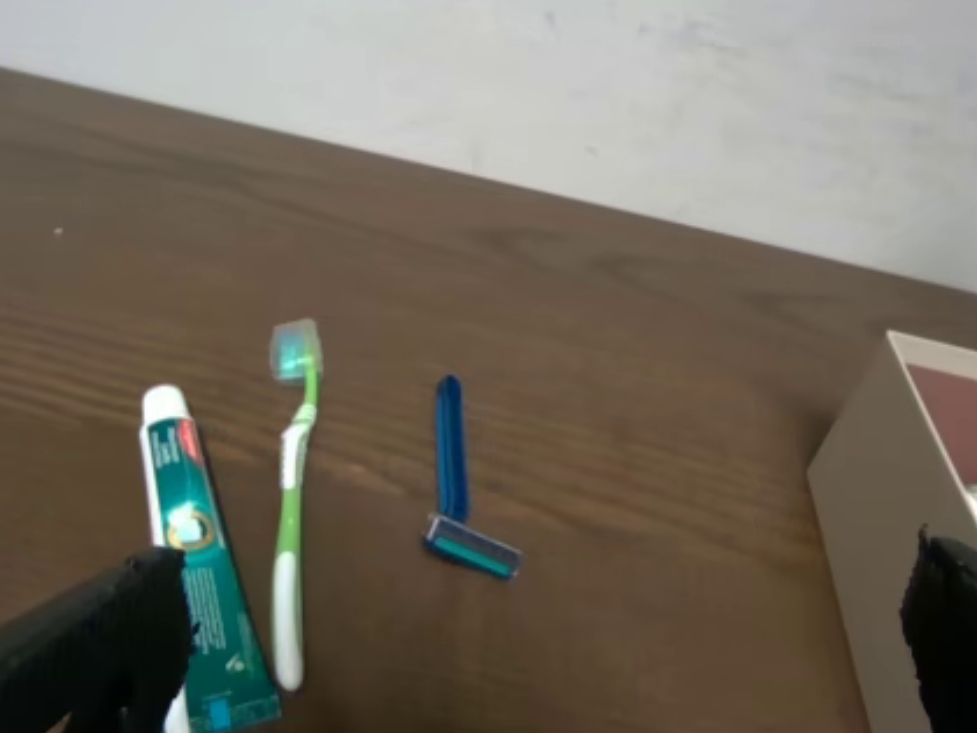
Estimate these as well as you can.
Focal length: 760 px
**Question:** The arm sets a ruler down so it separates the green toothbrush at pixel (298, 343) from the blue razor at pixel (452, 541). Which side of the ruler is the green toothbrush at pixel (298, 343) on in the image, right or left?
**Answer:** left

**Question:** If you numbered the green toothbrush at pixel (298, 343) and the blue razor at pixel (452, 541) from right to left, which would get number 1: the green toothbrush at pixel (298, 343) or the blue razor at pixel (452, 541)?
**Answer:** the blue razor

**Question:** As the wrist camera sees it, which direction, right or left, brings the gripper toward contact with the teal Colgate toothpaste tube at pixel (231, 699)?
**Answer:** left

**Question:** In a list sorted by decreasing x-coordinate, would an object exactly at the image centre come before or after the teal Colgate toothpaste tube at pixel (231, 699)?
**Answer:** before

